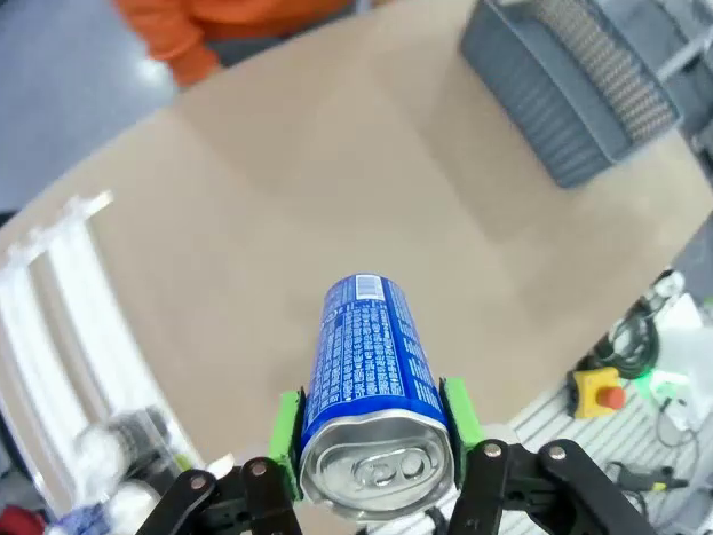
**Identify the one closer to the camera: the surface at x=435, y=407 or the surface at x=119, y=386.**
surface at x=435, y=407

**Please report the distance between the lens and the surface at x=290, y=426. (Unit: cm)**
12.1

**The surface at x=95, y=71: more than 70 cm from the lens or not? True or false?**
True

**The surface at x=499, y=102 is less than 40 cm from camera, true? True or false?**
False

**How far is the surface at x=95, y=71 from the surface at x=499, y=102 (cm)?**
159.0

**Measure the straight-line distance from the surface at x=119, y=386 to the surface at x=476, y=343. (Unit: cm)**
43.5

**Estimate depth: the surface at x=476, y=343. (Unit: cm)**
48.0

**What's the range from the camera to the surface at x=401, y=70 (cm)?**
54.3

